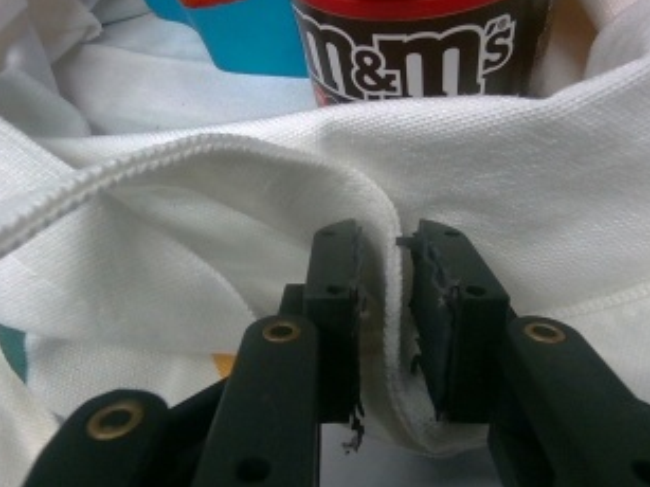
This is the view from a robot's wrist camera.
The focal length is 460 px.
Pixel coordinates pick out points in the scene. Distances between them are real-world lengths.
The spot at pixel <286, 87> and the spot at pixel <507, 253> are 114 mm apart.
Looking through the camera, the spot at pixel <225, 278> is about 108 mm away.
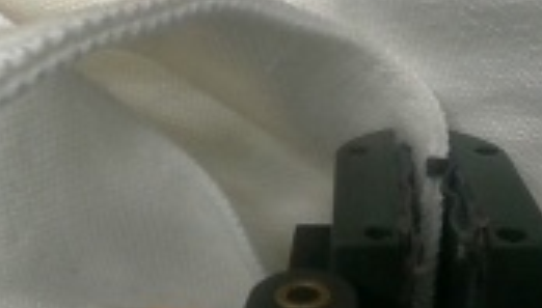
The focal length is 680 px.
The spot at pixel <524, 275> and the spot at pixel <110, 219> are 53 mm apart.
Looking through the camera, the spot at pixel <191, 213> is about 93 mm away.
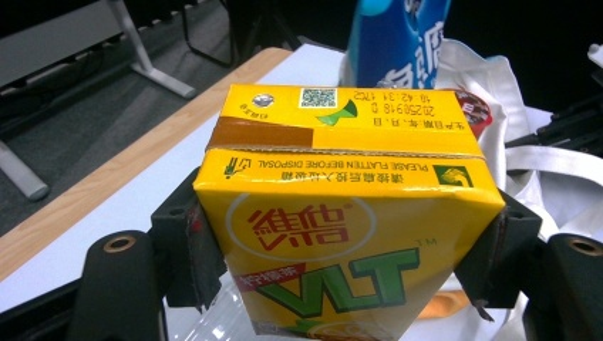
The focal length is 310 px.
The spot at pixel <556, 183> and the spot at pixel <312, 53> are 397 mm apart.
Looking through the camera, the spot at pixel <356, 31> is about 160 mm away.
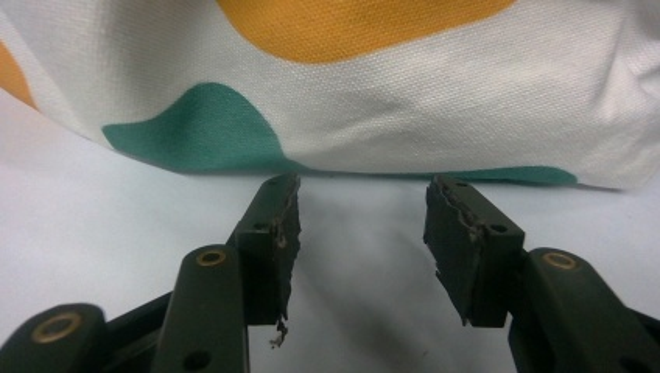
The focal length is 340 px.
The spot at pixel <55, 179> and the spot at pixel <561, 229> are 188 mm apart.
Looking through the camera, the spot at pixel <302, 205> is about 125 mm away.
